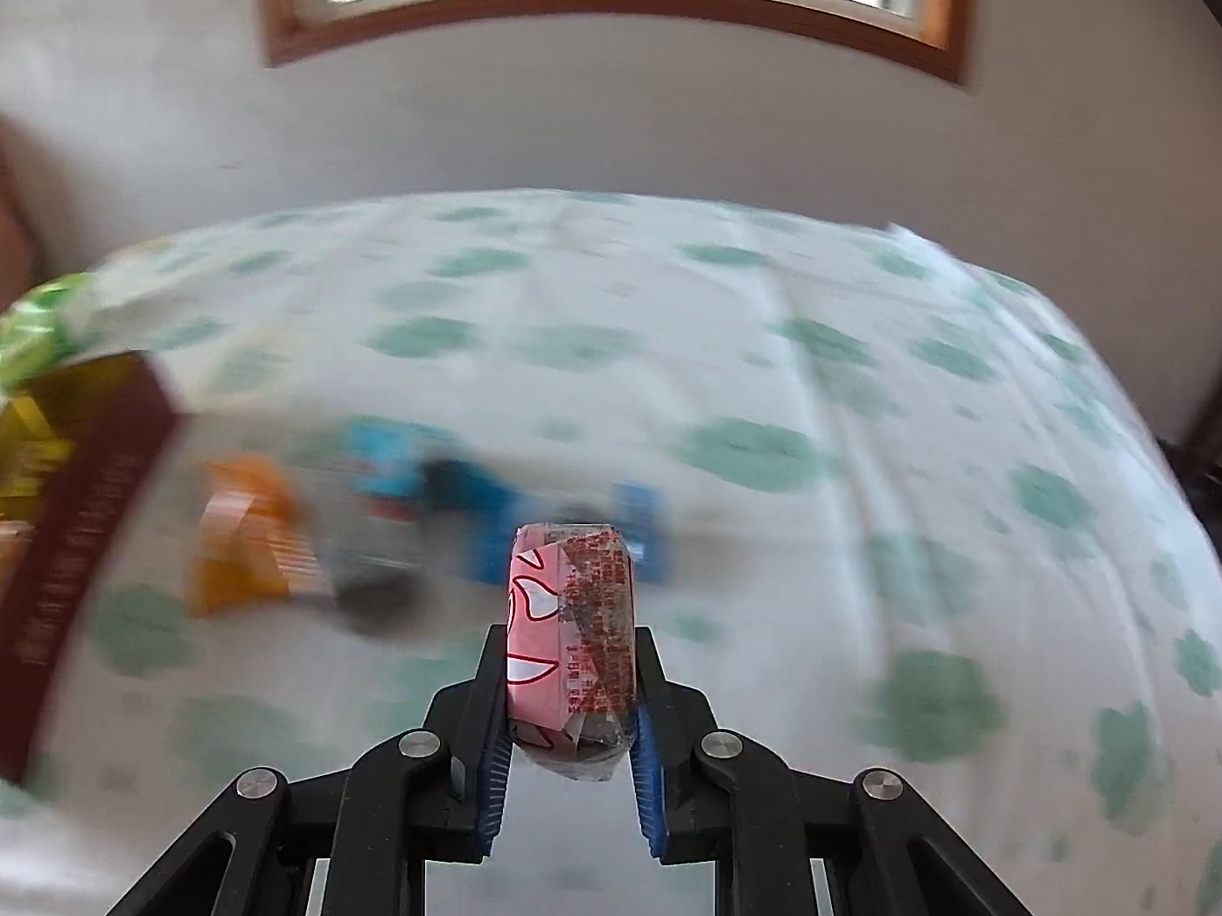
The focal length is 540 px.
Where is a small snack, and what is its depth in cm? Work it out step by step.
Position in the image: (571, 673)
Opposite edges: (506, 651), (633, 651)
Apparent span = 633 − 506 = 127 px
True span ≈ 2.4 cm
Depth = focal length × true span / apparent span = 540 × 2.4 / 127 = 10.2 cm
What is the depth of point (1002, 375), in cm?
27.8
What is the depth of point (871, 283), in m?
0.349
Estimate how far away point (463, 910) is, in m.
0.117
